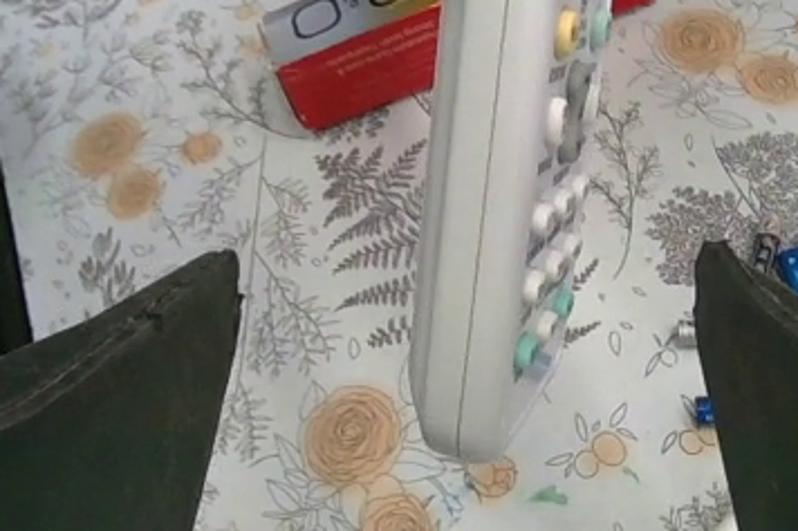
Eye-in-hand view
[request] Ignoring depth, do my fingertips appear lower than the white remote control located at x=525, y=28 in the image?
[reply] yep
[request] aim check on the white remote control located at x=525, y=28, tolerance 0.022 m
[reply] nope
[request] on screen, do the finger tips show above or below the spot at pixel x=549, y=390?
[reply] above
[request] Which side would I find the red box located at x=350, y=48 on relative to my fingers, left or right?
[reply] left
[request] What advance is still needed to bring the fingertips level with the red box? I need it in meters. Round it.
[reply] 0.21 m
